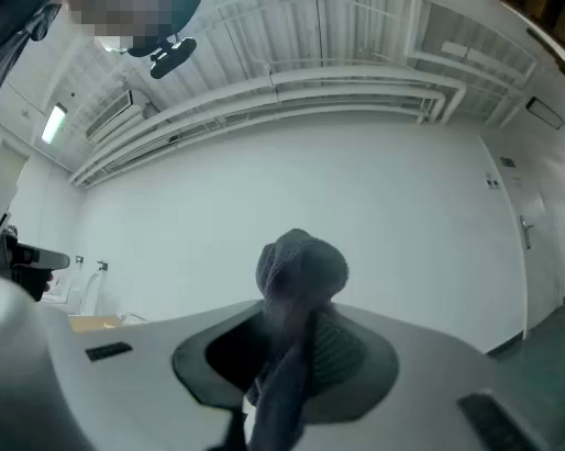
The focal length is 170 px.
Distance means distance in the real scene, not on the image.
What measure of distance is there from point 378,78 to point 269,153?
109.6 cm

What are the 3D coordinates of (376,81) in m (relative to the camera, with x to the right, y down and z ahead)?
(0.718, -1.109, 0.905)

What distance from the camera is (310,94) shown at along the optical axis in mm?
1074

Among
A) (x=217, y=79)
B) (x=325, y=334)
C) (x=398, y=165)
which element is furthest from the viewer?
(x=217, y=79)

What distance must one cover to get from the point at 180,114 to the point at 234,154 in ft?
2.40

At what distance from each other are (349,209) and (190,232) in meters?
1.23

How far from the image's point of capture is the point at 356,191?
1.07 metres

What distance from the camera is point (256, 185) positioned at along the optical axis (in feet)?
4.13

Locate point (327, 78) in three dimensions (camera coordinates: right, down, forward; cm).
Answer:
(33.3, -112.8, 97.6)

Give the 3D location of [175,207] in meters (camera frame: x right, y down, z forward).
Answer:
(-1.000, -0.157, 1.390)

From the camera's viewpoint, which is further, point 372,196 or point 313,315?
point 372,196

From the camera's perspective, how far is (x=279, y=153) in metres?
1.31

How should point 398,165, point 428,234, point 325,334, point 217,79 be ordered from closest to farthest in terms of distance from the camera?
point 325,334 < point 428,234 < point 398,165 < point 217,79

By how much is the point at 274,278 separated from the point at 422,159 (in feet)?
5.15

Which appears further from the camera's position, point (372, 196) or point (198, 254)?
point (198, 254)

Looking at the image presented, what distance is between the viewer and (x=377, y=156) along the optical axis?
3.661 feet

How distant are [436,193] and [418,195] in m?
0.18

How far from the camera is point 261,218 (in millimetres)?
1170

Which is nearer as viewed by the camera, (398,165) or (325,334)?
(325,334)

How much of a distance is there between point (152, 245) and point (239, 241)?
93.7 centimetres

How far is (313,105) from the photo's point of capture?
47.87 inches

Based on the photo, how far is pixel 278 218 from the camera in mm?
1142

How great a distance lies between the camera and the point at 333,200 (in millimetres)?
1093
